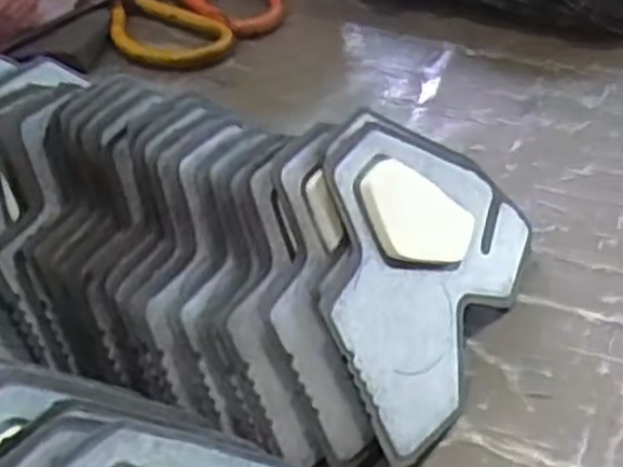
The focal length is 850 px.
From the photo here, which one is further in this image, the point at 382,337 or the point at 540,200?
the point at 540,200

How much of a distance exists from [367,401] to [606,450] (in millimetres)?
89

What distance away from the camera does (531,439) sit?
0.31m

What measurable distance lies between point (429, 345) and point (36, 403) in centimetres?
13.4

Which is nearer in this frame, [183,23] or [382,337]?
[382,337]

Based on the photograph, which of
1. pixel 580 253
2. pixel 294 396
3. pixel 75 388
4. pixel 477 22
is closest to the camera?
pixel 75 388

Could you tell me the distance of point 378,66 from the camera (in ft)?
1.59

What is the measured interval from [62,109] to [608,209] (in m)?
0.24

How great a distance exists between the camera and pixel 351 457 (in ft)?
0.98

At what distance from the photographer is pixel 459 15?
50.6 cm

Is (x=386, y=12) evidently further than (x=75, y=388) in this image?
Yes

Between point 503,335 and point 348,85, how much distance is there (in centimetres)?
19.5

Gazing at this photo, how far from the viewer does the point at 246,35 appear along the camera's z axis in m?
0.50

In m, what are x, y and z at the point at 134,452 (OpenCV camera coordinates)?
(-0.047, 0.060, 0.249)

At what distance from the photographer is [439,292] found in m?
0.33

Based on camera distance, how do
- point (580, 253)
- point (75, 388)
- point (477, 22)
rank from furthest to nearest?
point (477, 22) > point (580, 253) > point (75, 388)

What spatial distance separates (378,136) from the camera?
0.32 meters

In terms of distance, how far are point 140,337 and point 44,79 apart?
12.8 cm

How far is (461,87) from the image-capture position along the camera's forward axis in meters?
0.46

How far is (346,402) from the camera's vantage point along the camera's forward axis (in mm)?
303

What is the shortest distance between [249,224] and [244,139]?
0.106 ft

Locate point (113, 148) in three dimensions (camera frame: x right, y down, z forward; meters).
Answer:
(-0.069, -0.031, 0.321)

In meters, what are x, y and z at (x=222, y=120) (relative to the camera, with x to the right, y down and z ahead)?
(-0.031, -0.042, 0.322)
